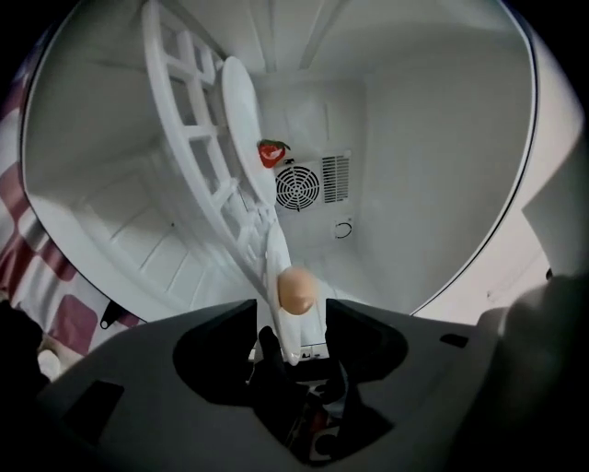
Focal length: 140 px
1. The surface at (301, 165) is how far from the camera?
20.5 centimeters
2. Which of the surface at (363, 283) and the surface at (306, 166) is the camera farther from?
the surface at (363, 283)
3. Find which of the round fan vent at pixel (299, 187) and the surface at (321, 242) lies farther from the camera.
the surface at (321, 242)
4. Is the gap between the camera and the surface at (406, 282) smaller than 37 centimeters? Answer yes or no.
yes
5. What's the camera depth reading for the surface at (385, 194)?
18.4 centimeters
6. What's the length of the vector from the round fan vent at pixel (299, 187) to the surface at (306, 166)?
3.7 centimeters
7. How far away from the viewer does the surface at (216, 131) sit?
6.3 centimeters
